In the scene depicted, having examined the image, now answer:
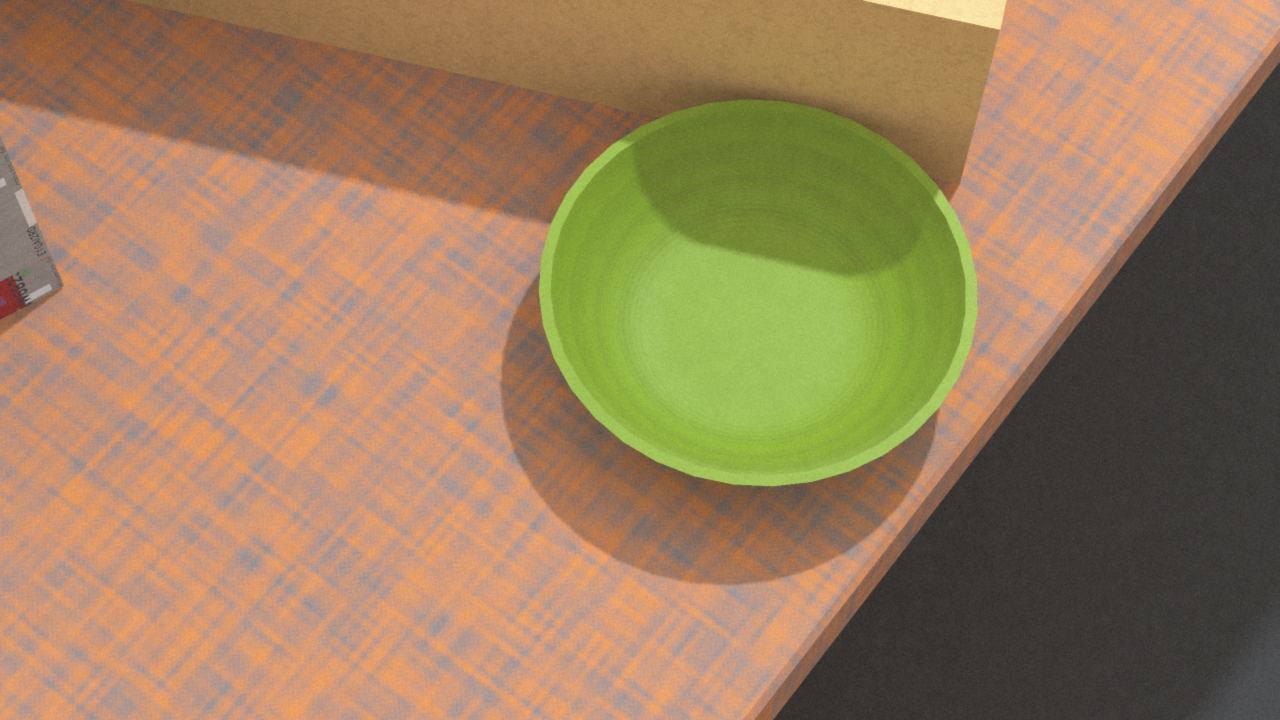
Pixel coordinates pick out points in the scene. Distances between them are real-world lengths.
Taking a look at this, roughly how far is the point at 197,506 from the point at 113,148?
0.11 m

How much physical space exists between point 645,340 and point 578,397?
40mm

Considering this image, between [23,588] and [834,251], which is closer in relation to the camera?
[23,588]

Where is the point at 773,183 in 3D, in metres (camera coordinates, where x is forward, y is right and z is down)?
(0.650, 0.036, -0.048)

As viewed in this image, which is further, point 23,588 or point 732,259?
point 732,259

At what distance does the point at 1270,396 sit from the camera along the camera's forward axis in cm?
148.2

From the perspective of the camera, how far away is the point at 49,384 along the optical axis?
63.1 centimetres

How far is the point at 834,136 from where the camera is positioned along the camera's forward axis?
2.103 feet

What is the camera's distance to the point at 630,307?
2.092 ft

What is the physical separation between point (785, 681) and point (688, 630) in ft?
0.09

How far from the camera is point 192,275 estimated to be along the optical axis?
64.6cm

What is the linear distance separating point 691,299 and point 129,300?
15.1 centimetres

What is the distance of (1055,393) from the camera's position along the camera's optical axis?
1481 mm

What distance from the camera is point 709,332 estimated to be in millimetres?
636

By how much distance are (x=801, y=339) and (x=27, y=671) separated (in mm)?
216

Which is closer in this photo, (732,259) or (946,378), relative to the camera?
(946,378)

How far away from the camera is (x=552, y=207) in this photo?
2.157ft

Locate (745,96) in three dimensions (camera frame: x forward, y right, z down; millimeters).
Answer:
(650, 29, -72)

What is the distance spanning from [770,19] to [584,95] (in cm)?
7.5

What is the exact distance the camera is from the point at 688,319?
0.64 meters

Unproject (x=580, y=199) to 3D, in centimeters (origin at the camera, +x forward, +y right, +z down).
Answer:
(62.9, -1.6, -4.2)
